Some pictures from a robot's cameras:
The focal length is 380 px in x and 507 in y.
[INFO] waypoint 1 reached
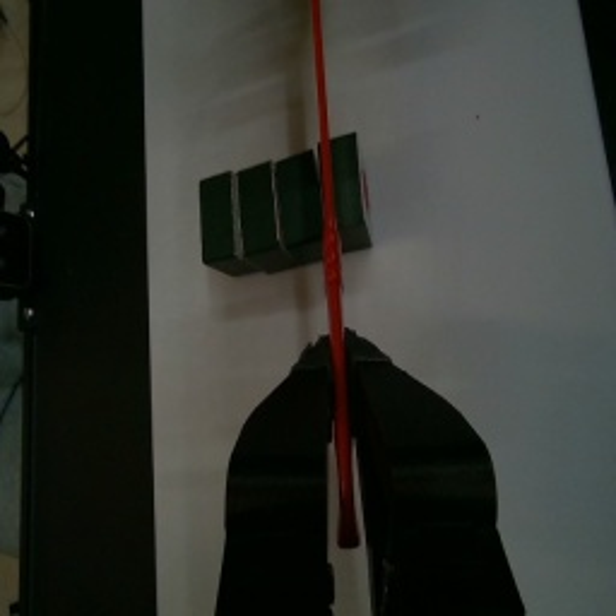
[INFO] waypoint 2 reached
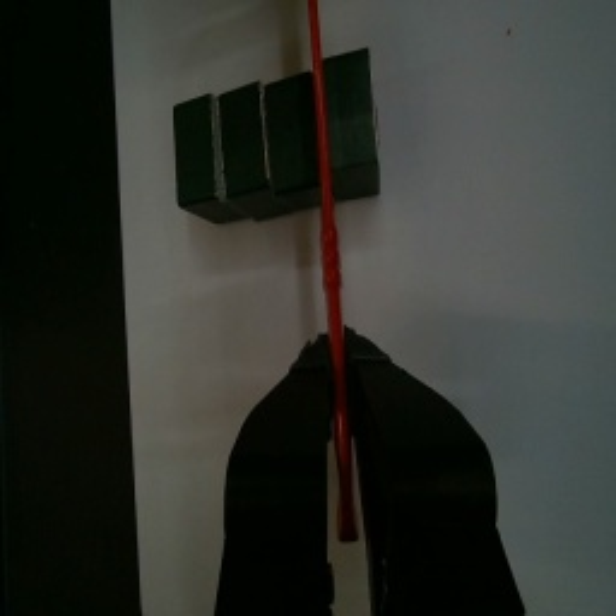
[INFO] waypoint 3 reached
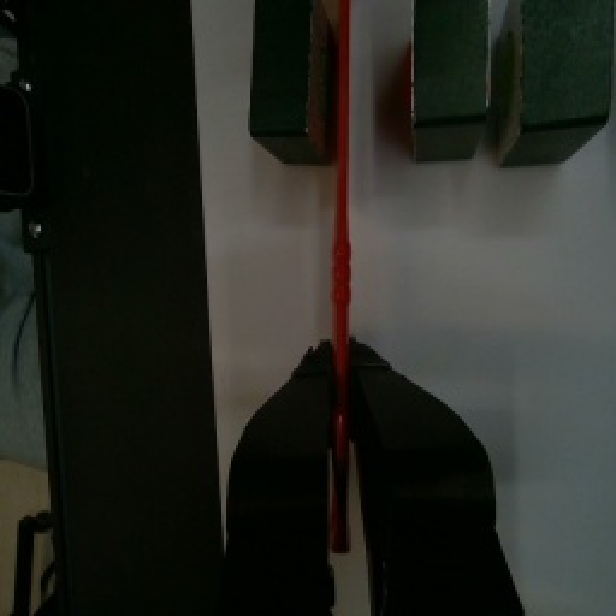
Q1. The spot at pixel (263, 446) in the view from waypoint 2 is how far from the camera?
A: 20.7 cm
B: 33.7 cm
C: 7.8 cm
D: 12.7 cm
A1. C

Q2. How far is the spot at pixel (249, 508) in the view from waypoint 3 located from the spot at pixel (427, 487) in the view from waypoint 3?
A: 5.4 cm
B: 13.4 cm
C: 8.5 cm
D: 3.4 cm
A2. D

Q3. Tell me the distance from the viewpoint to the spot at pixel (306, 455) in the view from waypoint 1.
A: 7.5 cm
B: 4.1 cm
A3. A

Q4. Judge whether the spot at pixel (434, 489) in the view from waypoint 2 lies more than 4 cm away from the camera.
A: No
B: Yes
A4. B

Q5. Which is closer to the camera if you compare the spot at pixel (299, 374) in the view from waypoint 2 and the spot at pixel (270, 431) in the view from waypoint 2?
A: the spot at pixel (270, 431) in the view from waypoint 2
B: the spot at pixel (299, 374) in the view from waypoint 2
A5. A

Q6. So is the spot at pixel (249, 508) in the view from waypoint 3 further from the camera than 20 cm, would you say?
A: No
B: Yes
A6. A

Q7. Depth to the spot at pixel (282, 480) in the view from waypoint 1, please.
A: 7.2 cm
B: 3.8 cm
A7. A

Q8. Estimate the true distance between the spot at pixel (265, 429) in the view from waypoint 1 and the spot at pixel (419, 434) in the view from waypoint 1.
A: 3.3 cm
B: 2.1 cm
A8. A

